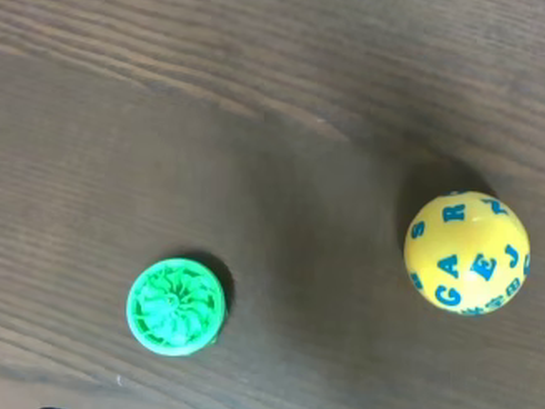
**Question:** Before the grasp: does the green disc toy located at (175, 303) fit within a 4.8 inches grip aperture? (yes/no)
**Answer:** yes

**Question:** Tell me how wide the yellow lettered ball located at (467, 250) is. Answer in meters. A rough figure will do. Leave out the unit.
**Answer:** 0.06

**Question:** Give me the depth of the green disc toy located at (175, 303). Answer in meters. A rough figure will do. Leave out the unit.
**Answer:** 0.29

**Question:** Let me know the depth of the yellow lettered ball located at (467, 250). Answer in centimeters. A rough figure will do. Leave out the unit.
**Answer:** 26

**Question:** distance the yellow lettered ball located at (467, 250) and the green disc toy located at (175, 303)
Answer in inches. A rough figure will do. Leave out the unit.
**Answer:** 6

